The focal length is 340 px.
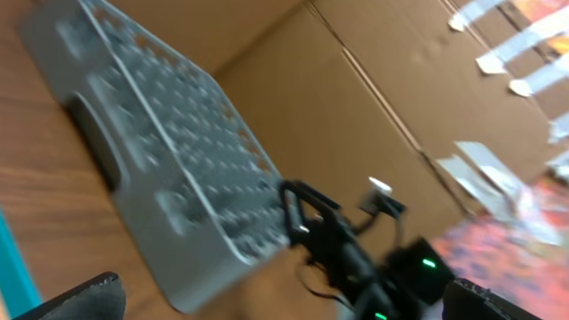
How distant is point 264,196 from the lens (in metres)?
0.80

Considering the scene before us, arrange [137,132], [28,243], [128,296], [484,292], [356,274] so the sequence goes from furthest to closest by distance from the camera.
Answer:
[137,132] → [356,274] → [128,296] → [28,243] → [484,292]

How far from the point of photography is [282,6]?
0.99m

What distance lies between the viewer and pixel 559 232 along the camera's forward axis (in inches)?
31.30

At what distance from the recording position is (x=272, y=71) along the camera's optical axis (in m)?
1.04

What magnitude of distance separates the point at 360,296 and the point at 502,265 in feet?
2.06

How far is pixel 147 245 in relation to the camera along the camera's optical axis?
0.40m

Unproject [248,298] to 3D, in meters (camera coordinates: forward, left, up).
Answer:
(0.556, 0.061, -0.234)

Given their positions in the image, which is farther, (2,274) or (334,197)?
(334,197)

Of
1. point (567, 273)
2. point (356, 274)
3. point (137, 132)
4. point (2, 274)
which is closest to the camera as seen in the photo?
point (2, 274)

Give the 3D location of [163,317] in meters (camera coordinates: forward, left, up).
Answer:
(0.368, 0.135, -0.177)

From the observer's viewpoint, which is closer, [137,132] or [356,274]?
[356,274]

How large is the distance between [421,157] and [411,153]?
1.13 inches

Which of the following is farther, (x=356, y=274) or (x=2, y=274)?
(x=356, y=274)

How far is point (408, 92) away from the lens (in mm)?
936

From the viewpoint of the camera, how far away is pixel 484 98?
887mm

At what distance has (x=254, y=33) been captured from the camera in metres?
1.03

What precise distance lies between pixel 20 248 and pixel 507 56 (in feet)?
3.53

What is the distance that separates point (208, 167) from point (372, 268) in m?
0.34

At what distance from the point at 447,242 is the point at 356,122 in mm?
399

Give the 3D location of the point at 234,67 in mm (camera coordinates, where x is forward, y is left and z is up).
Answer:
(1070, 156, 291)

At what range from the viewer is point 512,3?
90.1 centimetres

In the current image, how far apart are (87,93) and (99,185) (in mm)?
126
